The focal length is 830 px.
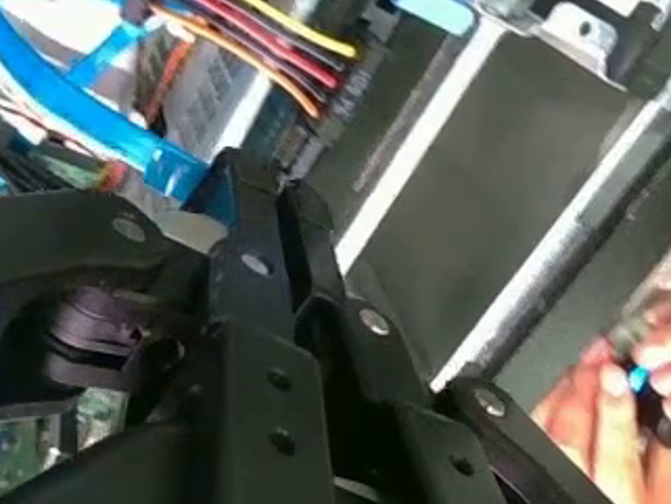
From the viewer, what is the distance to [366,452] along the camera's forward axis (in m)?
0.105

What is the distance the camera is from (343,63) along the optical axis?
0.180 meters

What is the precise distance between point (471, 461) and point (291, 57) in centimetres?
10.9

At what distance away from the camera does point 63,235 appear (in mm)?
99

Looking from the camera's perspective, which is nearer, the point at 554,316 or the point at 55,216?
the point at 55,216

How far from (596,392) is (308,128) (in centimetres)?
32.0

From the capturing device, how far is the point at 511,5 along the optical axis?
189 mm

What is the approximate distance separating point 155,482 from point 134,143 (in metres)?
0.090

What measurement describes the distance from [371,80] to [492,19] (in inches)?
1.13

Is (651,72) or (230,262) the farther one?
(651,72)

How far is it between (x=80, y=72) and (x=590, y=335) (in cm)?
16.6

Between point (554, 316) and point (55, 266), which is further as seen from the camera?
point (554, 316)

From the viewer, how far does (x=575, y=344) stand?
0.723ft

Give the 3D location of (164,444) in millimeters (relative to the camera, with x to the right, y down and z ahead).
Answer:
(-17, 20, 83)

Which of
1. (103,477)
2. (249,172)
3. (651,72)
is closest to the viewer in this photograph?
(103,477)

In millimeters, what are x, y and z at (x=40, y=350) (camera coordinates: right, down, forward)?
(-38, 13, 102)

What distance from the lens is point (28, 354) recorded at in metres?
0.101

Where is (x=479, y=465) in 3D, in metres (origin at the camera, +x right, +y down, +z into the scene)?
(0.016, 0.024, 0.096)

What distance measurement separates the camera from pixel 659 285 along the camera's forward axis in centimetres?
47.1

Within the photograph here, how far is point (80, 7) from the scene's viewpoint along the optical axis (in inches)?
12.24

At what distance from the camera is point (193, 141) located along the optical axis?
0.720 feet

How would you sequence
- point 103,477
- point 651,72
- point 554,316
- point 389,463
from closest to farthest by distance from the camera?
point 103,477, point 389,463, point 651,72, point 554,316

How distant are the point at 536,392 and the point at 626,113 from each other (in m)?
0.073
